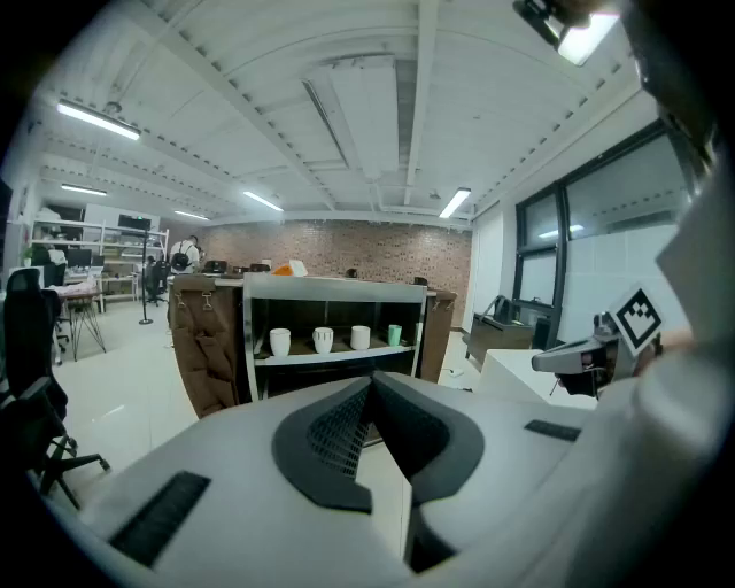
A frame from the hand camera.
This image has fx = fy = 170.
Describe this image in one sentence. A fisheye wrist view of a bright office or lab space, with dark gripper fingers in front of a metal shelf cart holding a row of cups, and a brick wall behind.
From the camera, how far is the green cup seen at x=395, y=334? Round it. Around 0.8 m.
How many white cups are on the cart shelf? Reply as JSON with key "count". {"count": 3}
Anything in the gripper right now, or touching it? Nothing, it's empty.
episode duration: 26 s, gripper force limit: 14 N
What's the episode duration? The episode duration is 26 s.
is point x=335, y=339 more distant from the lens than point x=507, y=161 Nope.
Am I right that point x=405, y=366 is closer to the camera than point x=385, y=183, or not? Yep.
